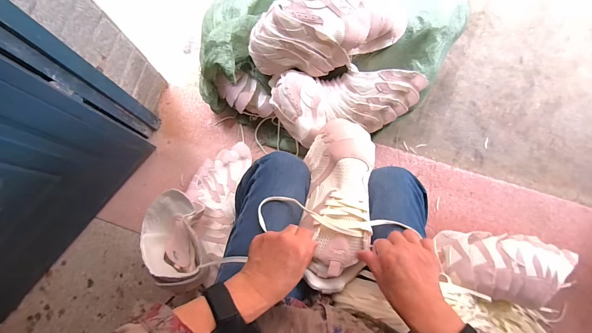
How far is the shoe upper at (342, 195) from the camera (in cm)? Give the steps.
Edge pixels: (340, 118), (333, 293)
Physical span ≈ 28.5 cm
Apparent span = √((340 − 333)² + (293 − 118)²) = 175 px
Focal length ≈ 300 px
Distance from the camera = focal length × physical span / apparent span = 300 × 28.5 / 175 = 48.9 cm
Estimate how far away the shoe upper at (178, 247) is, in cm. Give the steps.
Edge pixels: (168, 190), (177, 292)
Physical span ≈ 22.5 cm
Apparent span = √((177 − 168)² + (292 − 190)²) = 102 px
Distance from the camera = focal length × physical span / apparent span = 300 × 22.5 / 102 = 66.2 cm
